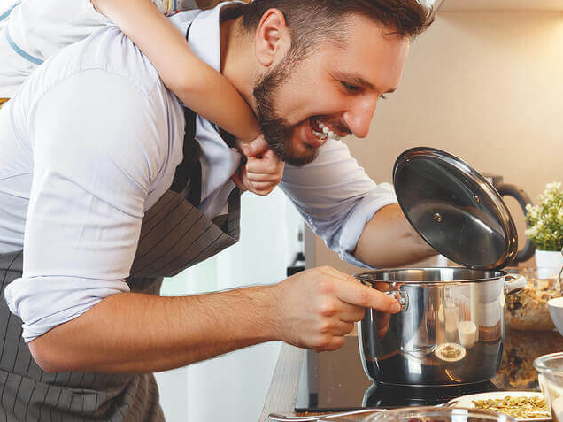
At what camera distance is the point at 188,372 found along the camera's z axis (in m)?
2.76

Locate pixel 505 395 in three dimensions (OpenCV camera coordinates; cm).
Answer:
(29, 24, 127)

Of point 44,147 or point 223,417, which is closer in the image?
point 44,147

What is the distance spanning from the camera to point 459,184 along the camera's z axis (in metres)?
1.38

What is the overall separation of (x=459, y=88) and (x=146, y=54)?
4.01ft

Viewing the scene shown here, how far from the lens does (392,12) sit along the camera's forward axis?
1.35 metres

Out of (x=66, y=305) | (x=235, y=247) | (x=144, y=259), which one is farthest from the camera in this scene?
(x=235, y=247)

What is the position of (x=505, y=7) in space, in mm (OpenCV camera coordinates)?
(538, -492, 2337)

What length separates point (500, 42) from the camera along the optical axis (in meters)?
2.43

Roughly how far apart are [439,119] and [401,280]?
1.01 m

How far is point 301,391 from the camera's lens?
1.48 metres

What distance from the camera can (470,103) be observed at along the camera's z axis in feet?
8.08

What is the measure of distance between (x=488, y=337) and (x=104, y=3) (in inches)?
30.2

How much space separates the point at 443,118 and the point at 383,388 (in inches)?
46.1

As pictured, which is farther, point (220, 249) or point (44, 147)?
point (220, 249)

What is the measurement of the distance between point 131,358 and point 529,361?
66cm

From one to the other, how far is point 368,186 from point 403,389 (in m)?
0.51

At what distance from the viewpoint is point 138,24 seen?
1466mm

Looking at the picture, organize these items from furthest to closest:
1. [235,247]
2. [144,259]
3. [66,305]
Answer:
[235,247] > [144,259] > [66,305]

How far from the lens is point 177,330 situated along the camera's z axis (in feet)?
4.11

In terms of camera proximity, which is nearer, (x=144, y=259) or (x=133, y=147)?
(x=133, y=147)

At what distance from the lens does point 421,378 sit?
1.36 meters

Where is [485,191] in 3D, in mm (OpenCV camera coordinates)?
(279, -27, 1331)
